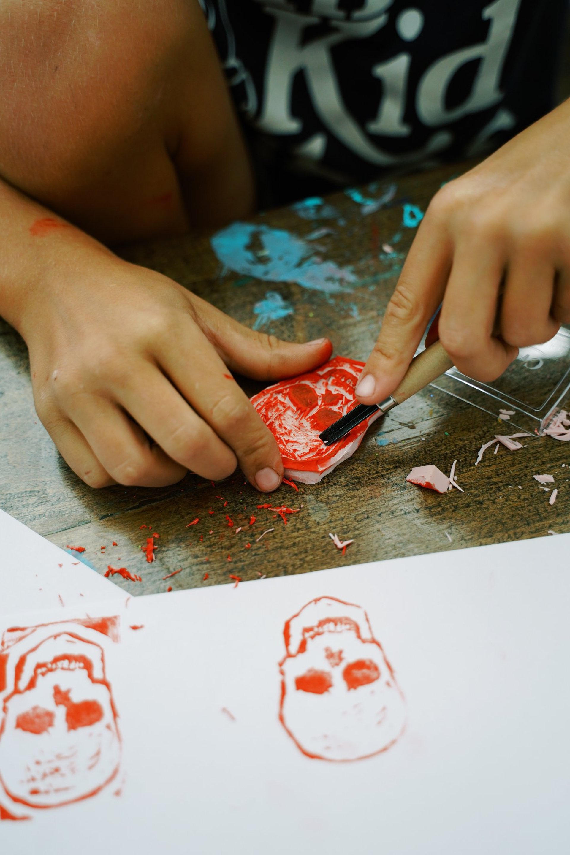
The nearer to the camera, of the crumb of carved rubber near [503, 442] and the spot at [338, 65], is the crumb of carved rubber near [503, 442].
The direct distance between the carving tool near [404, 391] and the crumb of carved rubber near [503, 442] works out to 2.0 inches.
Of the spot at [413, 195] and the spot at [547, 522], the one sitting further away is the spot at [413, 195].
Between the carving tool near [404, 391] and the spot at [547, 34], the one that comes first in depth is the carving tool near [404, 391].
The straight-line distance between the spot at [547, 34] and the spot at [338, 65] is 5.0 inches.
